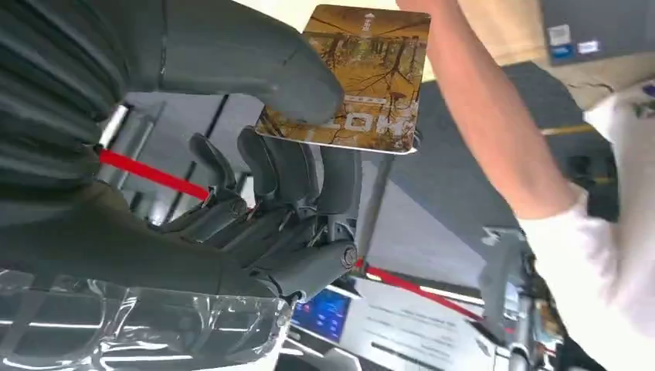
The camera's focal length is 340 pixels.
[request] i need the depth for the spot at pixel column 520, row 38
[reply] The depth is 37.6 centimeters.
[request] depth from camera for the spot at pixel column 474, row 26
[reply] I'd say 38.1 centimeters.
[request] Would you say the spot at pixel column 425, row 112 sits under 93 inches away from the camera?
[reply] yes
